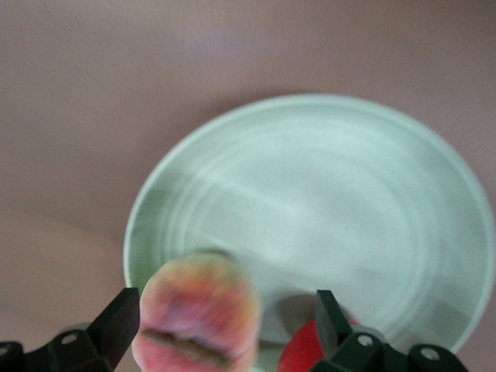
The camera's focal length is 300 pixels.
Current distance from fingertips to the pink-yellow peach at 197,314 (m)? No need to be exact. 0.02
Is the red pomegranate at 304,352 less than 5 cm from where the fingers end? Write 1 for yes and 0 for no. 0
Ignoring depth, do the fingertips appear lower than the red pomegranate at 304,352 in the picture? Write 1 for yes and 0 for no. 0
